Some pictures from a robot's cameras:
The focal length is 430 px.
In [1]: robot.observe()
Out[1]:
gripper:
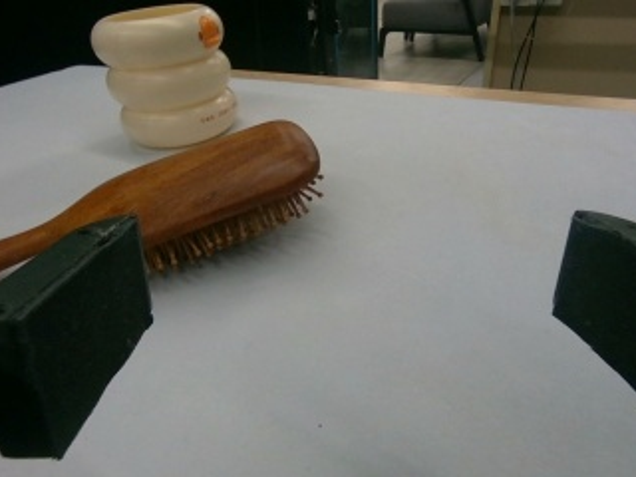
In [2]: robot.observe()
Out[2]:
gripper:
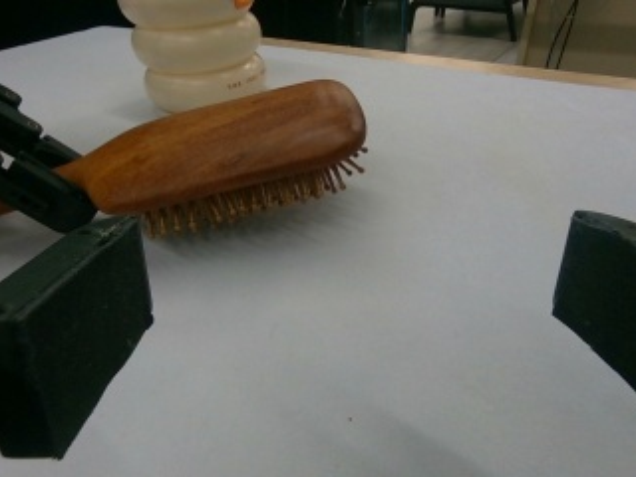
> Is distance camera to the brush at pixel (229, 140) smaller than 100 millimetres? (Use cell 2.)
No.
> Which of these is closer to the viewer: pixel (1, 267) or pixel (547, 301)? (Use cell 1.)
Pixel (1, 267) and pixel (547, 301) differ in depth, and the closer of them is pixel (547, 301).
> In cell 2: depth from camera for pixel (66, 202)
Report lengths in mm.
The camera is separated from pixel (66, 202) by 200 millimetres.
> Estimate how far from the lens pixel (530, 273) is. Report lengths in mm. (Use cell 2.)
Along the camera's viewing axis, pixel (530, 273) is 181 millimetres out.
